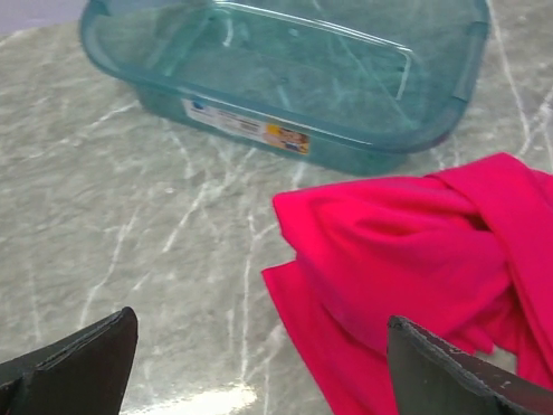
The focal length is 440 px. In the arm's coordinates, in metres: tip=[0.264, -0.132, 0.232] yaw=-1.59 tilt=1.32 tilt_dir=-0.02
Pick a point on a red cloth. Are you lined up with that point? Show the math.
Red cloth: at (464, 251)
Going straight down, the gripper lands at: (265, 410)
Offset right in the image ≈ 0.136 m
Offset up in the image ≈ 0.095 m
Image right, in the arm's axes = (cos(yaw), sin(yaw)) = (cos(-1.59), sin(-1.59)) = (-0.019, -1.000)
Image up, in the arm's axes = (-sin(yaw), cos(yaw)) = (1.000, -0.019)
Move = offset right × image right + offset up × image up = 0.136 × (-0.019, -1.000) + 0.095 × (1.000, -0.019) = (0.092, -0.138) m
Goal = tip + move = (0.264, -0.132) + (0.092, -0.138) = (0.356, -0.270) m
Length of the move = √(0.092² + (-0.138)²) = 0.166 m
Lined up (within 0.02 m)? 0.166 ≥ 0.02, so no
